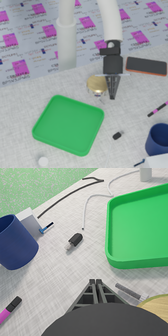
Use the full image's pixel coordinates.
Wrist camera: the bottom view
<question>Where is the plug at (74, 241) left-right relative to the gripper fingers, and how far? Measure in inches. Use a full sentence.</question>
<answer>Compared with the fingertips, the plug at (74, 241) sits off to the side by 1.3 inches to the left.</answer>
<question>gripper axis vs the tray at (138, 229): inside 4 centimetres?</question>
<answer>Nope</answer>
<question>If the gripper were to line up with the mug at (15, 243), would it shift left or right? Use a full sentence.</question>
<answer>For alignment with the mug at (15, 243), the direction of travel is left.</answer>
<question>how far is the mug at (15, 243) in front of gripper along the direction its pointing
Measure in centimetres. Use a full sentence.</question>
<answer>The along-axis distance from the fingertips to the mug at (15, 243) works out to 9.9 centimetres.</answer>
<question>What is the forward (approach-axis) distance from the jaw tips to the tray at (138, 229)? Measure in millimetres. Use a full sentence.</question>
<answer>Only counting the approach direction, the tray at (138, 229) is forward of the fingertip plane by 91 millimetres.</answer>
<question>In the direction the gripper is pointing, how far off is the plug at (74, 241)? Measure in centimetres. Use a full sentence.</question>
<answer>Along where the gripper points, the separation between its tips and the plug at (74, 241) is 10.7 centimetres.</answer>
